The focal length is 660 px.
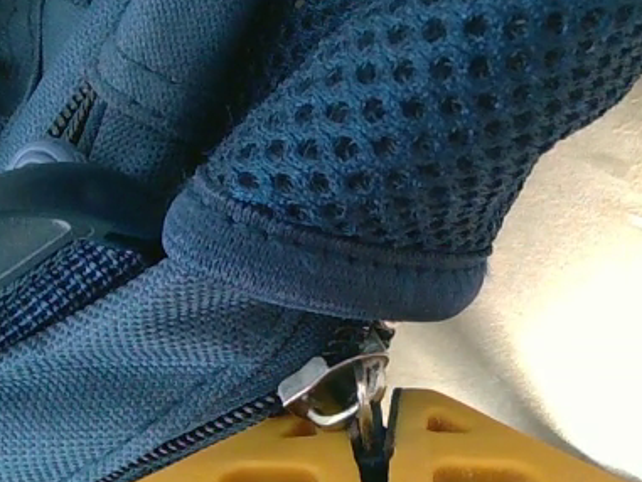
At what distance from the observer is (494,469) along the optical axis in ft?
0.237

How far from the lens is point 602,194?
0.506 feet

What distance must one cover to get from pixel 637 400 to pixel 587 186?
0.175 feet

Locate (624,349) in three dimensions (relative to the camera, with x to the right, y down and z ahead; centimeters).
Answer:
(7.4, 2.7, 15.6)

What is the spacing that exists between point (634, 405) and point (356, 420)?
0.105 m

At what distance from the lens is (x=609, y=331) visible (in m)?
0.159

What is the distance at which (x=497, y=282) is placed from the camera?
0.585 ft

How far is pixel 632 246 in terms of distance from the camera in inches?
5.95

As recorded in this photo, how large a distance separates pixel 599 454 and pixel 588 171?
72mm

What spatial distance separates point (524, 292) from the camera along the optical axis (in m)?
0.173

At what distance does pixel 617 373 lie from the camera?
0.519 feet

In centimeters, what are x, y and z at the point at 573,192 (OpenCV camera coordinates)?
(6.3, -1.2, 15.9)

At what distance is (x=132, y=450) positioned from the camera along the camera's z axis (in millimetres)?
106

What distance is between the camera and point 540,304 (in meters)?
0.171

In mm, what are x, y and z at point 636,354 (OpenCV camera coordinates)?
(76, 28, 155)
